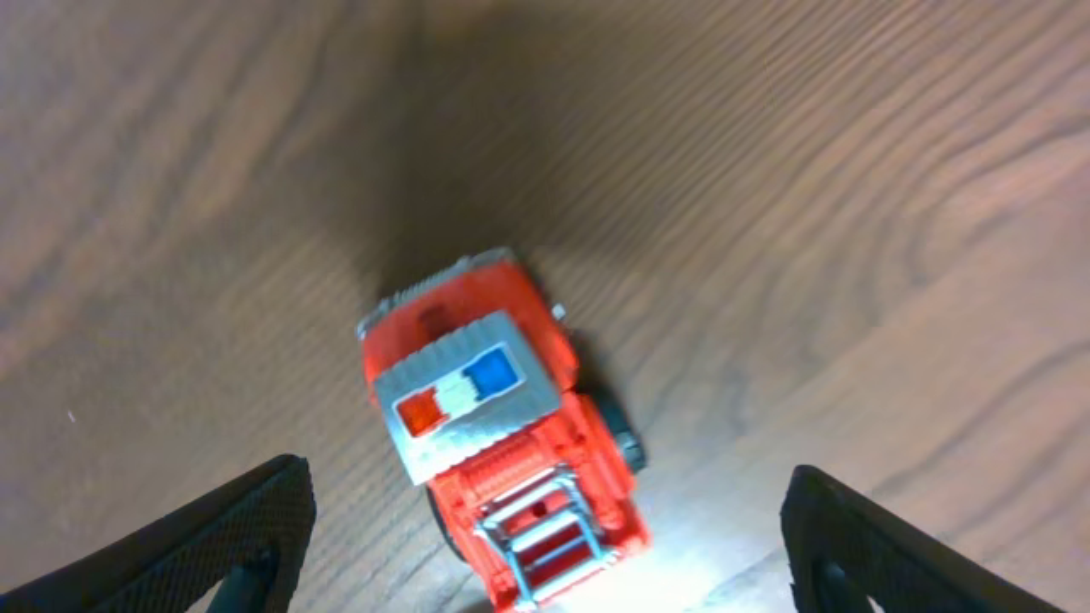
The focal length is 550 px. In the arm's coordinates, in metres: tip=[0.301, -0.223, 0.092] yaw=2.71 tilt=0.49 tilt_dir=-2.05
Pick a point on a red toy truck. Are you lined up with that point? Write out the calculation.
Red toy truck: pixel (516, 443)
Going straight down, the gripper lands at: (535, 455)
Offset right in the image ≈ -0.005 m
Offset up in the image ≈ 0.003 m
Image right, in the arm's axes = (cos(yaw), sin(yaw)) = (cos(2.71), sin(2.71)) = (-0.908, 0.418)
Image up, in the arm's axes = (-sin(yaw), cos(yaw)) = (-0.418, -0.908)
Move = offset right × image right + offset up × image up = -0.005 × (-0.908, 0.418) + 0.003 × (-0.418, -0.908) = (0.003, -0.005) m
Target = tip + move = (0.301, -0.223) + (0.003, -0.005) = (0.304, -0.228) m
Length of the move = √(0.003² + (-0.005)²) = 0.006 m
Lined up (within 0.02 m)? 0.006 < 0.02, so yes
